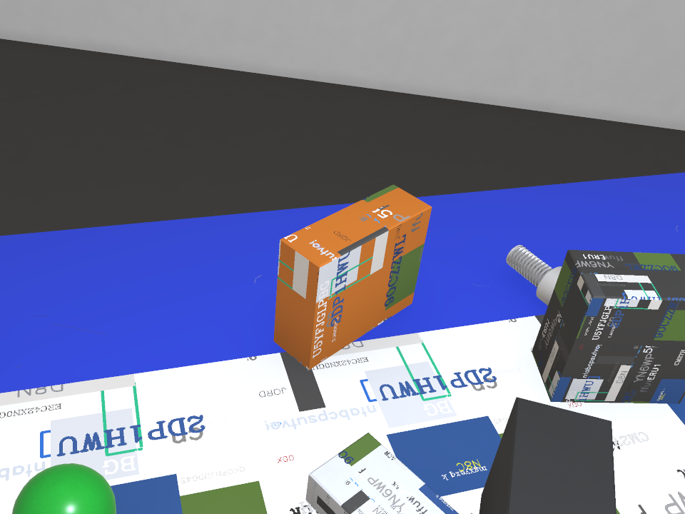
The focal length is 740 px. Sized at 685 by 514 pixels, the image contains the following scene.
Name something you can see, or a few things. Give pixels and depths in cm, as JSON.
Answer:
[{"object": "bolt", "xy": [534, 271], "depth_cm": 47.1}]

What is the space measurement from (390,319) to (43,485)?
220mm

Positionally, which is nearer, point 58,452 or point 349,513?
point 349,513

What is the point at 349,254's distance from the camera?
0.38 metres

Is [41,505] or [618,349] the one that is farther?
[618,349]

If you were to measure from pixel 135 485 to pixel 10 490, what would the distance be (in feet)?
0.18

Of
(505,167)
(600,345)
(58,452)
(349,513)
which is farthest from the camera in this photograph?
(505,167)

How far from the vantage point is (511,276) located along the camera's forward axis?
19.40 inches

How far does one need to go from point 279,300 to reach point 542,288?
169 mm

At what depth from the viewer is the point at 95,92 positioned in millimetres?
2463

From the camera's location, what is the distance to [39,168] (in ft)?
6.78

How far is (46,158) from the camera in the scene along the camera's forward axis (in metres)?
2.11

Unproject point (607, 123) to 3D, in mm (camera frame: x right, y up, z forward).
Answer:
(951, 477, 2666)

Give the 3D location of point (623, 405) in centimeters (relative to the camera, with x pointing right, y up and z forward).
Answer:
(15.5, -8.1, 40.9)

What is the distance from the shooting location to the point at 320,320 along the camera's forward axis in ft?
1.27

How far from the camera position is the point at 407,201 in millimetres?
415

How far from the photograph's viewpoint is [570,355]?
38.2 cm

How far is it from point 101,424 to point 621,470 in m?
0.26
